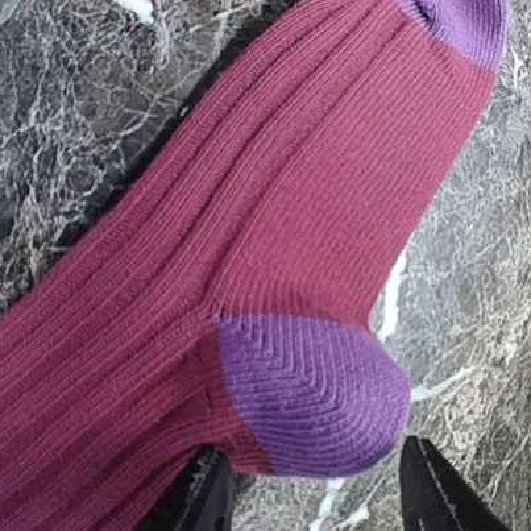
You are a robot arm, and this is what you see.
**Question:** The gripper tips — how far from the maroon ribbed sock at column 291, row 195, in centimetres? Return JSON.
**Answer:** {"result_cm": 6.5}

